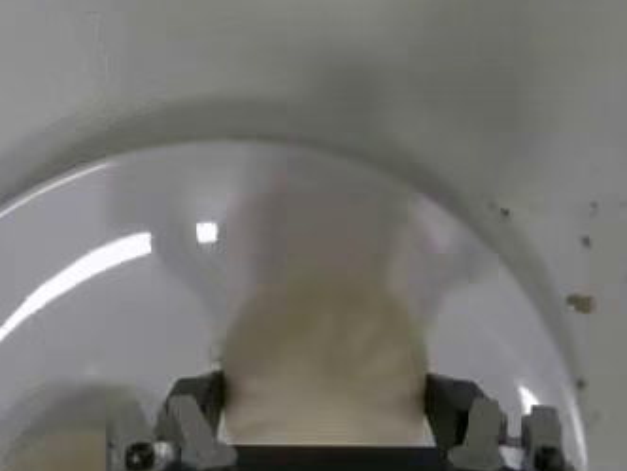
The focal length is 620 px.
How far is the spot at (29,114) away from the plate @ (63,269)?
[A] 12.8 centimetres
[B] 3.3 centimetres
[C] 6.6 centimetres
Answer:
C
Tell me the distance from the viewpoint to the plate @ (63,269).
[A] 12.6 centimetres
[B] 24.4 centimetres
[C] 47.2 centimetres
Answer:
B
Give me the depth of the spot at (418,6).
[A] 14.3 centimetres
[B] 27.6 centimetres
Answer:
B
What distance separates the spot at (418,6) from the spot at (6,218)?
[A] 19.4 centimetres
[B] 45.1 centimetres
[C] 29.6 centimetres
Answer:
A
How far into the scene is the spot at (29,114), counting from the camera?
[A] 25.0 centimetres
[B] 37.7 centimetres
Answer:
A
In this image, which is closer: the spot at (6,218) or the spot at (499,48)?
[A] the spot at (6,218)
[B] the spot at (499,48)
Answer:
A
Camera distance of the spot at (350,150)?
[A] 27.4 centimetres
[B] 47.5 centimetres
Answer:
A
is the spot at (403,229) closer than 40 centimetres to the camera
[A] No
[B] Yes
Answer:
B
